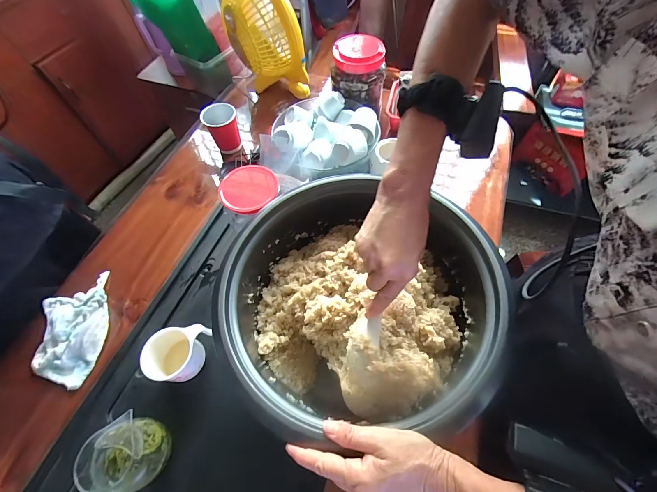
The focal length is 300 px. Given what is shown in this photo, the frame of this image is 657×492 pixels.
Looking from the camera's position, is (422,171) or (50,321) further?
(50,321)

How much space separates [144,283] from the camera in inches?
22.08

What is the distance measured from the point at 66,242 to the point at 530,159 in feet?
5.196

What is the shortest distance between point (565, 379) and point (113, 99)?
1.596 m

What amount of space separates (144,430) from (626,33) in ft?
2.036

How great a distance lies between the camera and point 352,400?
38.0cm

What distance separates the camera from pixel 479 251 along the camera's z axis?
1.333 feet

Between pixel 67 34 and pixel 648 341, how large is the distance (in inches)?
59.90

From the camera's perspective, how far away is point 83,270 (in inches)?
22.65

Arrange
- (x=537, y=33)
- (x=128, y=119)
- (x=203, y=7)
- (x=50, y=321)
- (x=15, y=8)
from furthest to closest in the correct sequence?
(x=128, y=119)
(x=15, y=8)
(x=203, y=7)
(x=50, y=321)
(x=537, y=33)

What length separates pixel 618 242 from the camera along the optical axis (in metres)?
0.215

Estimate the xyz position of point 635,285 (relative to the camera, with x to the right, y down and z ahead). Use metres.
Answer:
(0.202, 0.026, 0.197)

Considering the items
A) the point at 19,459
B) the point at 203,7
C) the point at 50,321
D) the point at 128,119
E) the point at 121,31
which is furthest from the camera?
the point at 128,119

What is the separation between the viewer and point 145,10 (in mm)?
697

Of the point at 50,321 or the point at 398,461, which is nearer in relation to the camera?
the point at 398,461

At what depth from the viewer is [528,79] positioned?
113.7 centimetres

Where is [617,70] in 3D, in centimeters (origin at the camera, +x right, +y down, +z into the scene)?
(20.3, -12.4, 21.0)

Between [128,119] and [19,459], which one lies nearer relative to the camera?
[19,459]

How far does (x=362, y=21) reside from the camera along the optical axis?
1002 mm

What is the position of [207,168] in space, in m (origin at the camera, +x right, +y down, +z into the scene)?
(-0.269, -0.172, 0.666)

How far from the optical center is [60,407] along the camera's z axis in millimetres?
454

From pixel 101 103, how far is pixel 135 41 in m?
0.278

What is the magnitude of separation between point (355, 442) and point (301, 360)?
207mm
